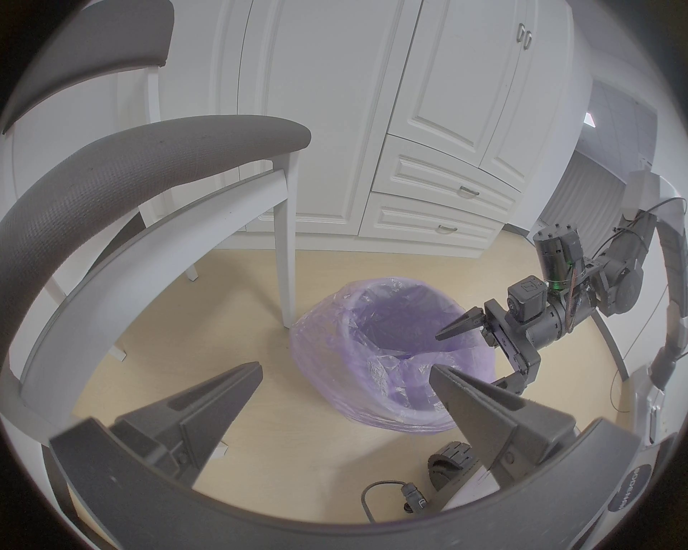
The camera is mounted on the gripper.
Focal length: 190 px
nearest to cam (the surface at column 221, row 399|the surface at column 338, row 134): the surface at column 221, row 399
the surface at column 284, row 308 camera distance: 39.5 centimetres
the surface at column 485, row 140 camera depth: 45.9 centimetres
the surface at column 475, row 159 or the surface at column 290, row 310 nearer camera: the surface at column 290, row 310
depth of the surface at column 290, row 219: 25.8 centimetres
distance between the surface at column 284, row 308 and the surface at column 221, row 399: 35.0 centimetres
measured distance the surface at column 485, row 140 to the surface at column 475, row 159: 8.2 centimetres
